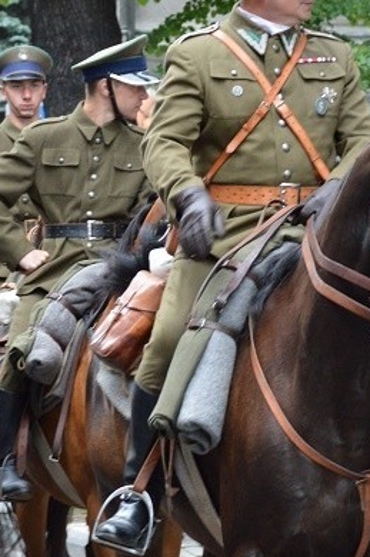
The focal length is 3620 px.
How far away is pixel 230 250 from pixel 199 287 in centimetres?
30

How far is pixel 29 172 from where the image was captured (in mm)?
16552

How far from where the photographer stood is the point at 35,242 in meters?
18.3

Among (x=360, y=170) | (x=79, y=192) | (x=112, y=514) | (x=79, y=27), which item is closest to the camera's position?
(x=360, y=170)

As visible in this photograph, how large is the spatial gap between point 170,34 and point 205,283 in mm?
20355

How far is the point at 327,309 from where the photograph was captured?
1071 centimetres

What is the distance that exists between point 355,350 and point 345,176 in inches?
22.9

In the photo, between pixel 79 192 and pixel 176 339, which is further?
pixel 79 192

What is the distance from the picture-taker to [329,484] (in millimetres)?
10686

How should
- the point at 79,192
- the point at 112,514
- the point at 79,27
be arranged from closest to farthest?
1. the point at 112,514
2. the point at 79,192
3. the point at 79,27

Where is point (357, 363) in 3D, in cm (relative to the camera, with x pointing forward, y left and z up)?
(1068, -51, -25)

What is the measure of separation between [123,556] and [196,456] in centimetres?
128

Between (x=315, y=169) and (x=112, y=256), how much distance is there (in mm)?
2618

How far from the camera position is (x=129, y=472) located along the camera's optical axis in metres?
12.4

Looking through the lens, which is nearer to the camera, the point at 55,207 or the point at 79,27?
the point at 55,207

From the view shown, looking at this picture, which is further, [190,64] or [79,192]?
[79,192]

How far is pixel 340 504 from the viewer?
35.1 feet

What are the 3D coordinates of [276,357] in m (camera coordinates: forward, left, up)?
(11.03, -0.28, -0.24)

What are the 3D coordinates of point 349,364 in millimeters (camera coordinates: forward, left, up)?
(10686, -486, -256)

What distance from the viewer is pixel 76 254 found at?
16.4 m

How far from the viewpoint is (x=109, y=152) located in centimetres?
1635

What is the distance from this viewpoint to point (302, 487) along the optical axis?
1069 cm

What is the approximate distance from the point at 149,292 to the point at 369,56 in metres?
16.7
